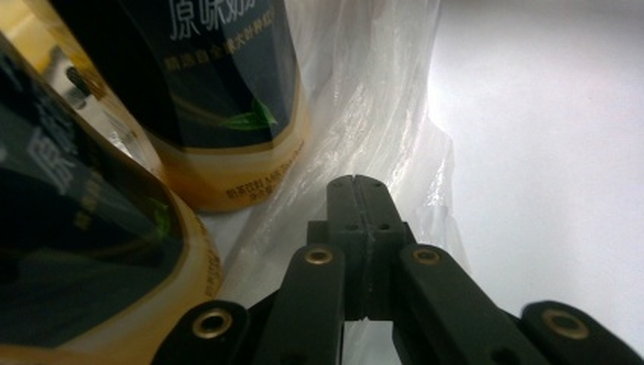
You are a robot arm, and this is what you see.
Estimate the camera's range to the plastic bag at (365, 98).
14.4 cm

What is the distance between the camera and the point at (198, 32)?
6.4 cm

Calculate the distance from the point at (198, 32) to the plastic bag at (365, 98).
9.1 cm

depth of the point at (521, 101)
15.0 cm

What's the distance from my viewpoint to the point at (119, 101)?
7.5 cm

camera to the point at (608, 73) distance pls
15.7 cm

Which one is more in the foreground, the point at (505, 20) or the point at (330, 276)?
The point at (330, 276)

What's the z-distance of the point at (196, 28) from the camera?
6.3 cm

